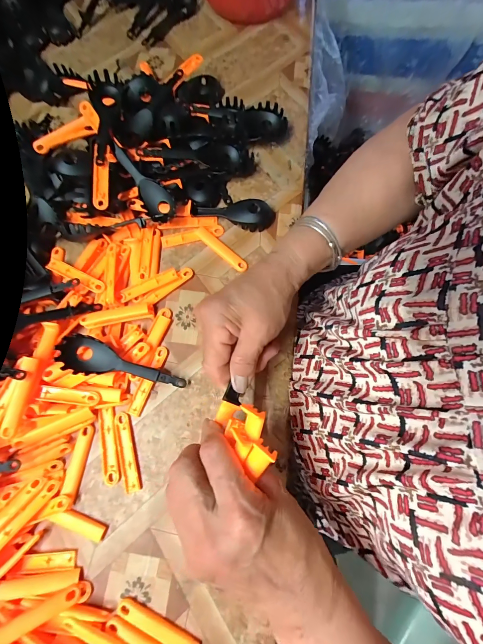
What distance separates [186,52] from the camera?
452 millimetres

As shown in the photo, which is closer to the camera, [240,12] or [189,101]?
[189,101]

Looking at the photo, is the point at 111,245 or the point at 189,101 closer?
the point at 111,245

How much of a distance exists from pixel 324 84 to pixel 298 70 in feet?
1.255

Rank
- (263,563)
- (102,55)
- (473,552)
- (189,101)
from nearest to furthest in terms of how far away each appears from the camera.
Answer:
(473,552) < (263,563) < (189,101) < (102,55)

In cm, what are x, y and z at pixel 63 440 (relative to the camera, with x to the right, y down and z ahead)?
(-17.7, 11.8, 29.1)

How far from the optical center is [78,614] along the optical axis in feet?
0.825

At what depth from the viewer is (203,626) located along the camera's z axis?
0.836 feet

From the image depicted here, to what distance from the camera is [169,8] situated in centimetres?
47.6

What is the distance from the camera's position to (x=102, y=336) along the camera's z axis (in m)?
0.321

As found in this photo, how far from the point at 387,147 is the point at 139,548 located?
0.447 m

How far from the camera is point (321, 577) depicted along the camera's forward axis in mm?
183

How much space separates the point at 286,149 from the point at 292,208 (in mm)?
92

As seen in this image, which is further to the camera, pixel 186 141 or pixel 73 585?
pixel 186 141

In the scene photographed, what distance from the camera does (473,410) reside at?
0.143 metres

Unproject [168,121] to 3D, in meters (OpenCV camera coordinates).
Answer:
(-0.087, -0.239, 0.348)

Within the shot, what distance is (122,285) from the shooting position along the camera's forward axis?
0.333 metres

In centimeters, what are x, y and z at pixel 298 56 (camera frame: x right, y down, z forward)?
(8.7, -40.7, 44.8)

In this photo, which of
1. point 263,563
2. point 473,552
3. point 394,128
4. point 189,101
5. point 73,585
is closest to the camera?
point 473,552

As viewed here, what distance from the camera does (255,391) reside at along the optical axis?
306 millimetres

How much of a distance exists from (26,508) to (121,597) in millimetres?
118

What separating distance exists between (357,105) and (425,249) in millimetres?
1104

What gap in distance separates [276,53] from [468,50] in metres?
0.804
